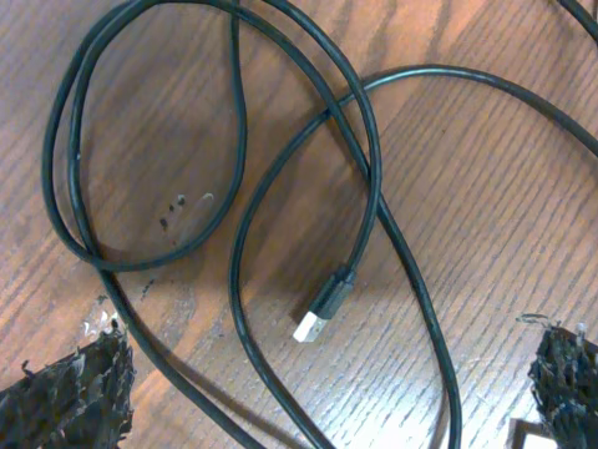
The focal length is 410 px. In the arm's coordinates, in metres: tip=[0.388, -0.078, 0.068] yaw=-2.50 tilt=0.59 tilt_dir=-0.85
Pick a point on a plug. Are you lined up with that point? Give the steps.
Plug: pixel (338, 286)
Going straight down, the gripper lands at: (335, 335)
Offset right in the image ≈ 0.001 m
Offset up in the image ≈ 0.020 m
Image right, in the arm's axes = (cos(yaw), sin(yaw)) = (cos(-2.50), sin(-2.50)) = (-0.801, -0.598)
Image up, in the arm's axes = (-sin(yaw), cos(yaw)) = (0.598, -0.801)
Move = offset right · image right + offset up · image up = 0.001 · (-0.801, -0.598) + 0.020 · (0.598, -0.801) = (0.011, -0.017) m
New position = tip + move = (0.388, -0.078) + (0.011, -0.017) = (0.399, -0.095) m
Length of the move = √(0.011² + (-0.017)²) = 0.02025 m
Lined up (within 0.02 m)? 0.02025 ≥ 0.02, so no
